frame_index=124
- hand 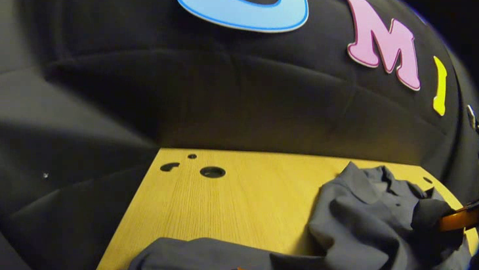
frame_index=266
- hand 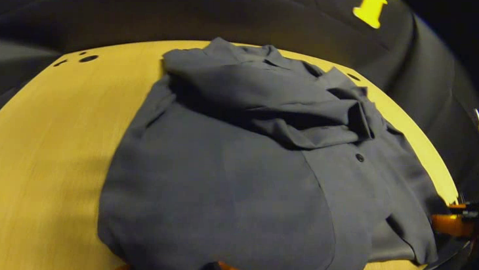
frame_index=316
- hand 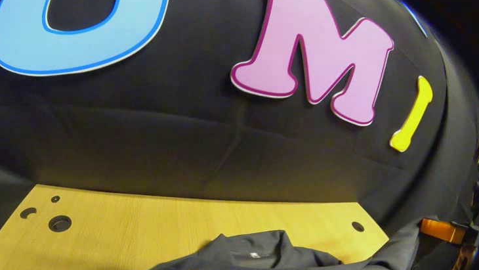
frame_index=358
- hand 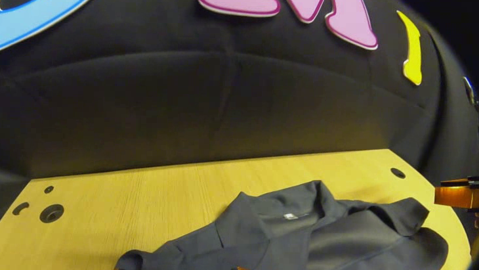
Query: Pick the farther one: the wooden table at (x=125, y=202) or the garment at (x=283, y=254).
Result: That's the wooden table.
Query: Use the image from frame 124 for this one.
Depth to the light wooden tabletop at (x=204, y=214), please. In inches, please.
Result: It's 11.5in away.
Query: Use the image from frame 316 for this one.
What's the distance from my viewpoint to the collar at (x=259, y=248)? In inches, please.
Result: Somewhere near 14.2in.
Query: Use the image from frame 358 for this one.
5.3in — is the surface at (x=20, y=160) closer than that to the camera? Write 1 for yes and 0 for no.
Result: 0
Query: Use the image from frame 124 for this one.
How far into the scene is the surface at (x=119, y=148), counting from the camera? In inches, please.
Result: 17.0in or so.
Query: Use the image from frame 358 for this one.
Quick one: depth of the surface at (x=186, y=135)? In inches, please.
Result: I'd say 13.9in.
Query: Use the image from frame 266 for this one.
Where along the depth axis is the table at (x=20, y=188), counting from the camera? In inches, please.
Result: It's 4.7in away.
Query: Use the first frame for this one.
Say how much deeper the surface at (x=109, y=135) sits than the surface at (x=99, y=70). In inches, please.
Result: I'd say 2.5in.
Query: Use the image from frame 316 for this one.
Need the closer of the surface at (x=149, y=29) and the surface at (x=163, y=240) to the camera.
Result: Pretty sure it's the surface at (x=149, y=29).
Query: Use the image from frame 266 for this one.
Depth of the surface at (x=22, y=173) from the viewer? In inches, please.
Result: 5.2in.
